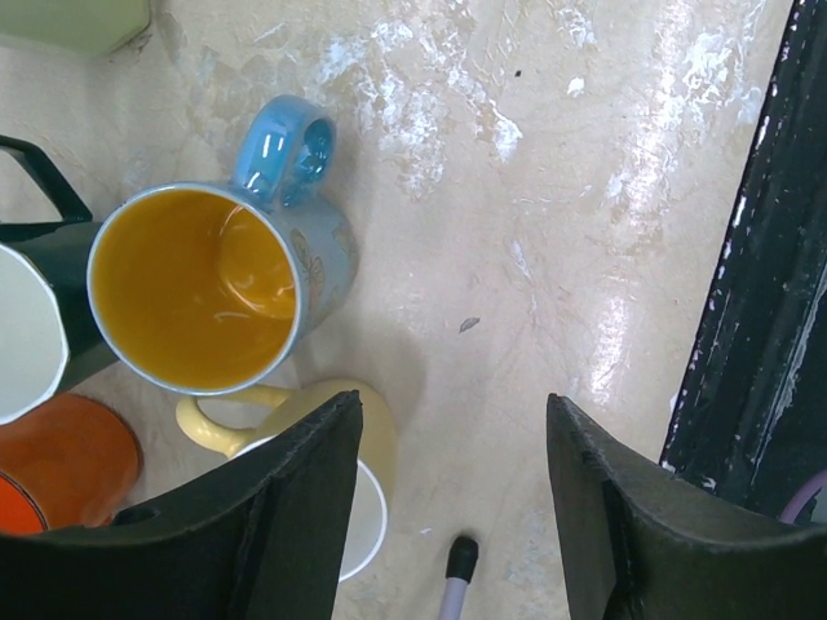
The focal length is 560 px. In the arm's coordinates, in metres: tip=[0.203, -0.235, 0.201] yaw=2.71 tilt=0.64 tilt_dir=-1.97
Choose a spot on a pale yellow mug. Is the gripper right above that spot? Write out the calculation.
Pale yellow mug: pixel (380, 451)
Where the gripper would land: (472, 290)
Gap right in the picture ≈ -0.043 m
Gap up in the picture ≈ -0.068 m
Picture right, in the arm's axes = (cos(yaw), sin(yaw)) = (cos(2.71), sin(2.71)) = (-0.908, 0.418)
Picture up, in the arm's axes = (-sin(yaw), cos(yaw)) = (-0.418, -0.908)
Move = gap right × picture right + gap up × picture up = -0.043 × (-0.908, 0.418) + (-0.068) × (-0.418, -0.908) = (0.067, 0.044) m
New position = tip + move = (0.203, -0.235) + (0.067, 0.044) = (0.270, -0.191) m
Distance to move = √(0.067² + 0.044²) = 0.080 m
Lined up (within 0.02 m)? 0.080 ≥ 0.02, so no
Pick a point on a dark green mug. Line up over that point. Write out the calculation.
Dark green mug: pixel (16, 345)
Where the gripper would land: (472, 290)
Gap right in the picture ≈ -0.184 m
Gap up in the picture ≈ -0.005 m
Picture right, in the arm's axes = (cos(yaw), sin(yaw)) = (cos(2.71), sin(2.71)) = (-0.908, 0.418)
Picture up, in the arm's axes = (-sin(yaw), cos(yaw)) = (-0.418, -0.908)
Move = gap right × picture right + gap up × picture up = -0.184 × (-0.908, 0.418) + (-0.005) × (-0.418, -0.908) = (0.169, -0.072) m
New position = tip + move = (0.203, -0.235) + (0.169, -0.072) = (0.372, -0.307) m
Distance to move = √(0.169² + (-0.072)²) = 0.184 m
Lined up to begin with (within 0.02 m)? 0.184 ≥ 0.02, so no
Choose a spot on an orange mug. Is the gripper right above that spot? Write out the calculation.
Orange mug: pixel (27, 477)
Where the gripper would land: (472, 290)
Gap right in the picture ≈ -0.219 m
Gap up in the picture ≈ -0.082 m
Picture right, in the arm's axes = (cos(yaw), sin(yaw)) = (cos(2.71), sin(2.71)) = (-0.908, 0.418)
Picture up, in the arm's axes = (-sin(yaw), cos(yaw)) = (-0.418, -0.908)
Move = gap right × picture right + gap up × picture up = -0.219 × (-0.908, 0.418) + (-0.082) × (-0.418, -0.908) = (0.233, -0.017) m
New position = tip + move = (0.203, -0.235) + (0.233, -0.017) = (0.436, -0.252) m
Distance to move = √(0.233² + (-0.017)²) = 0.234 m
Lined up (within 0.02 m)? 0.234 ≥ 0.02, so no
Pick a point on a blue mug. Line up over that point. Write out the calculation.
Blue mug: pixel (221, 271)
Where the gripper would land: (472, 290)
Gap right in the picture ≈ -0.142 m
Gap up in the picture ≈ 0.013 m
Picture right, in the arm's axes = (cos(yaw), sin(yaw)) = (cos(2.71), sin(2.71)) = (-0.908, 0.418)
Picture up, in the arm's axes = (-sin(yaw), cos(yaw)) = (-0.418, -0.908)
Move = gap right × picture right + gap up × picture up = -0.142 × (-0.908, 0.418) + 0.013 × (-0.418, -0.908) = (0.124, -0.071) m
New position = tip + move = (0.203, -0.235) + (0.124, -0.071) = (0.327, -0.306) m
Distance to move = √(0.124² + (-0.071)²) = 0.143 m
Lined up to begin with (within 0.02 m)? 0.143 ≥ 0.02, so no
